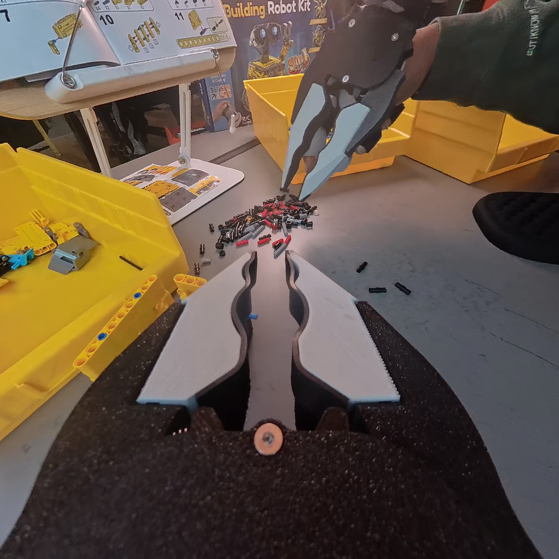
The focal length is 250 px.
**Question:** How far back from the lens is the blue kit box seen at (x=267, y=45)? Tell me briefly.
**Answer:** Around 21.9 inches.

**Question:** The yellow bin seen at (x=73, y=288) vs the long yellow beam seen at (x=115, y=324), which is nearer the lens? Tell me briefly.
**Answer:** Should be the long yellow beam.

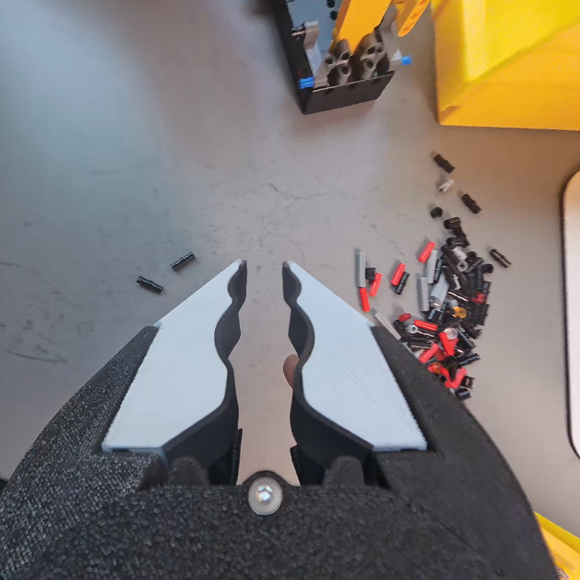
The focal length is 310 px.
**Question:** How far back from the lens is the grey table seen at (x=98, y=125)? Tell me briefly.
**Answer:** Around 7.6 inches.

